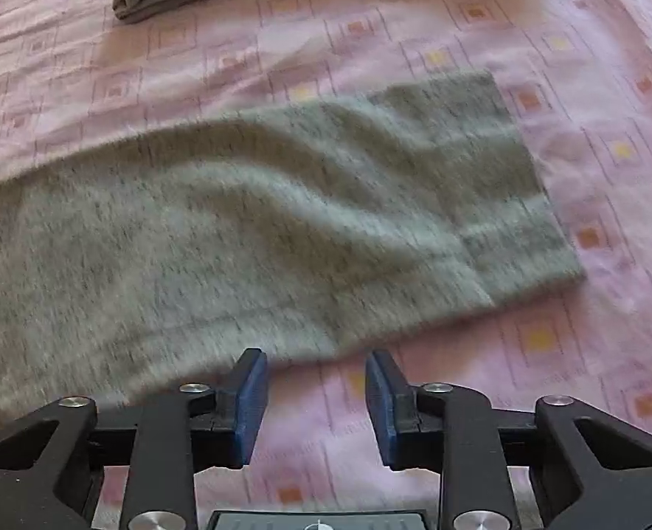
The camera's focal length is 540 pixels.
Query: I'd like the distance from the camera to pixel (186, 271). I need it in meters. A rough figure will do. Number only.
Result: 0.26
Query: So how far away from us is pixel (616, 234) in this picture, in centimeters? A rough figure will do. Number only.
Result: 24
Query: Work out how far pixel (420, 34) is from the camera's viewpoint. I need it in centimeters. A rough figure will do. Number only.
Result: 31
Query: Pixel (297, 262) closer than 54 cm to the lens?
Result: yes
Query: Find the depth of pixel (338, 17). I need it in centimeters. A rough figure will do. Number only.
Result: 33
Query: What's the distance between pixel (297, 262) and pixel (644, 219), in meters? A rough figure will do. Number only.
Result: 0.18
